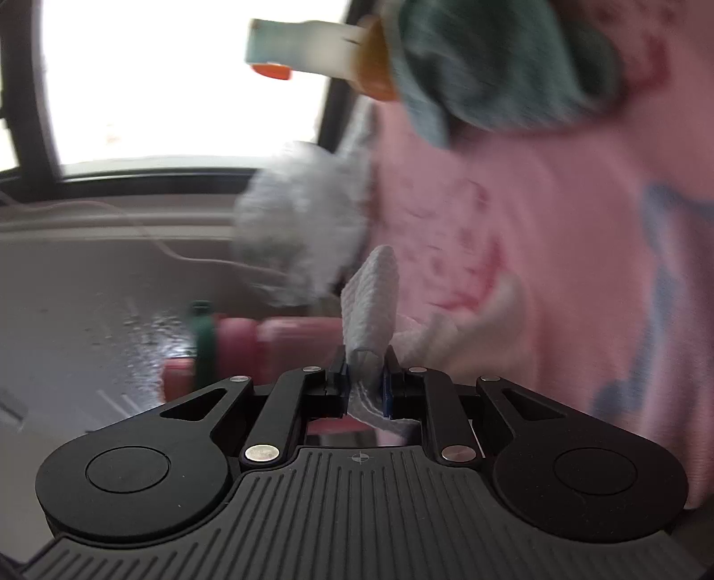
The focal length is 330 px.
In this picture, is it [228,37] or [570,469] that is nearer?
[570,469]

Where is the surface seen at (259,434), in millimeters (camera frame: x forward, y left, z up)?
(63, 22, -30)

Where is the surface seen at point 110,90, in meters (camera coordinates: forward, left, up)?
(0.392, 0.466, 0.363)

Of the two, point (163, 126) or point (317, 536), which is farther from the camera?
point (163, 126)

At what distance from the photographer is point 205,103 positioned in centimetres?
47.1

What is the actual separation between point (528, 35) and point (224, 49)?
502 millimetres

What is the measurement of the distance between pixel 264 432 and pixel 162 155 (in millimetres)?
676

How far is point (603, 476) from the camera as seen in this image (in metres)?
0.042

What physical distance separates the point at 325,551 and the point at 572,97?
15.2cm

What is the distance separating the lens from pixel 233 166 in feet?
1.870

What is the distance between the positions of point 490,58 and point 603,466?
0.523 feet

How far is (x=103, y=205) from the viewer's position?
1.692 ft

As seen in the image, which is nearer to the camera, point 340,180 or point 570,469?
point 570,469

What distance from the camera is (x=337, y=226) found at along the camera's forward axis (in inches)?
13.91

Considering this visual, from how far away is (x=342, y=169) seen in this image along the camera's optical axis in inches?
13.81

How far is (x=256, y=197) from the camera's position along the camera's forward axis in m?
0.370

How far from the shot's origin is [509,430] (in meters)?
0.063

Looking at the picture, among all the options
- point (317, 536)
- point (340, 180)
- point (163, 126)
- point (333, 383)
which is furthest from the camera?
point (163, 126)

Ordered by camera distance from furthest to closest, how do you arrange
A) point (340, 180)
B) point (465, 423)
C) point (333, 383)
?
point (340, 180) > point (333, 383) > point (465, 423)

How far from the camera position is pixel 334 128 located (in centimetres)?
54.8

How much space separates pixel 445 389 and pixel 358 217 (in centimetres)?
28.2

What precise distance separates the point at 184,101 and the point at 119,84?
143 millimetres

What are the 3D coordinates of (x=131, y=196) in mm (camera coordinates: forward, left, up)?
(538, 474, 186)
